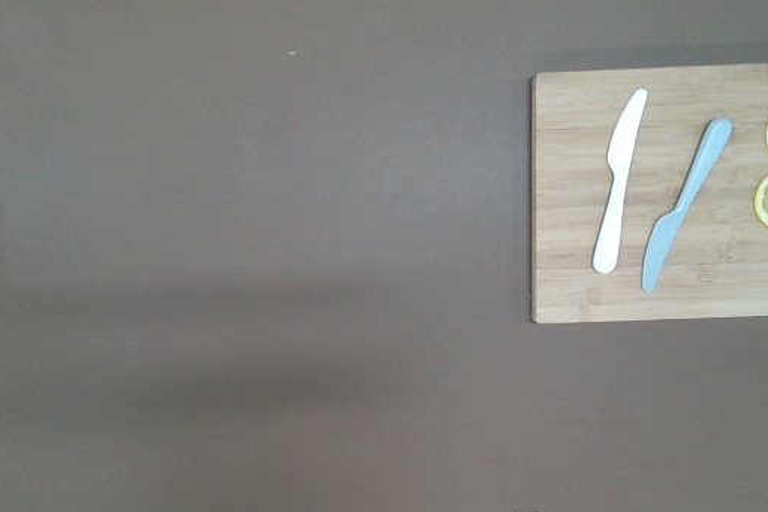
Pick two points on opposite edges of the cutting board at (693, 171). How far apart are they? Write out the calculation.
Real span: about 23.9 cm
Endpoints: (690, 65), (698, 317)
Apparent span = sqrt((698 - 690)^2 + (317 - 65)^2) = 252 px
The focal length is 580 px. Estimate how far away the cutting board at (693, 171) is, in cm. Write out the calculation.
Depth = focal length * real span / apparent span = 580 * 23.9 / 252 = 55.0 cm
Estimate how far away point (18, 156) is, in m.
0.568
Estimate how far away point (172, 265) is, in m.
0.583
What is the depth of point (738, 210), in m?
0.554
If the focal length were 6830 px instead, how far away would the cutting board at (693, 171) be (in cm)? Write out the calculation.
Depth = focal length * real span / apparent span = 6830 * 23.9 / 252 = 647.8 cm
